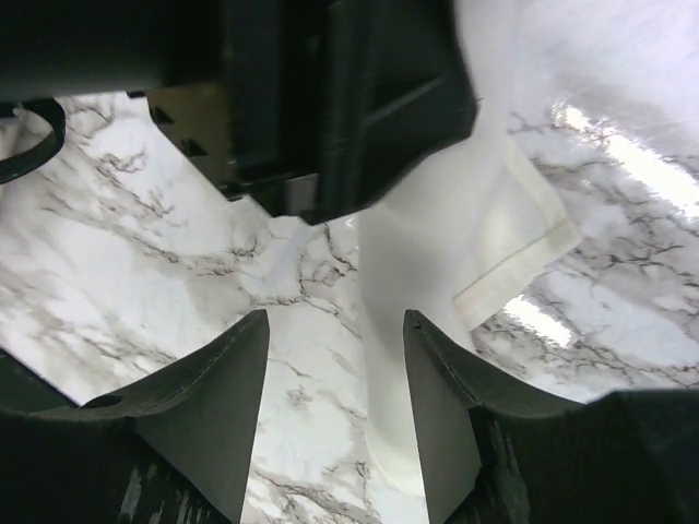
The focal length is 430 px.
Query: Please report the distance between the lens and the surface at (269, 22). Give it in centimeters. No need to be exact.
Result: Close to 7 centimeters.
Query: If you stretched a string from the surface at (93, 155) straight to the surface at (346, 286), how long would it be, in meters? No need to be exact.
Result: approx 0.16 meters
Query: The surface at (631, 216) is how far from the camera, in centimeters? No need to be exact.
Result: 17 centimeters from the camera.
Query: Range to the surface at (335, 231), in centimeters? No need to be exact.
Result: Estimated at 21 centimeters.
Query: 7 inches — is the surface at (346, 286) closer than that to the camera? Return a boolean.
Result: false
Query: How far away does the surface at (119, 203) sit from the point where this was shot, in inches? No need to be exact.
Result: Its depth is about 10 inches.
